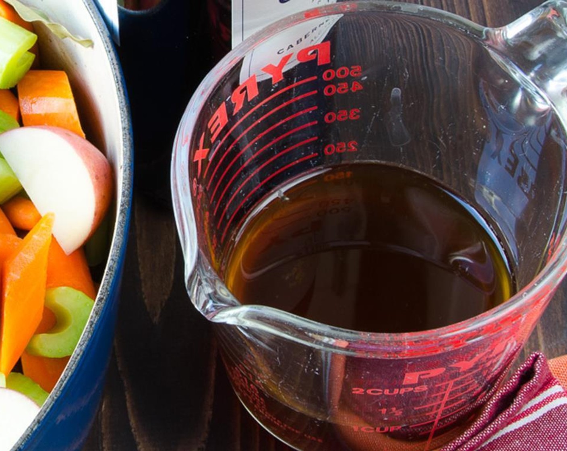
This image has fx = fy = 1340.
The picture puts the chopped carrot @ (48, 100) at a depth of 17in.
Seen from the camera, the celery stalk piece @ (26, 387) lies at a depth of 16in.
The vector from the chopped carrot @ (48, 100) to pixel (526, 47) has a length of 6in.
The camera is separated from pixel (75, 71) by 17in.
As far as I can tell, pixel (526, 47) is 15in from the camera.
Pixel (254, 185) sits 17in from the camera.
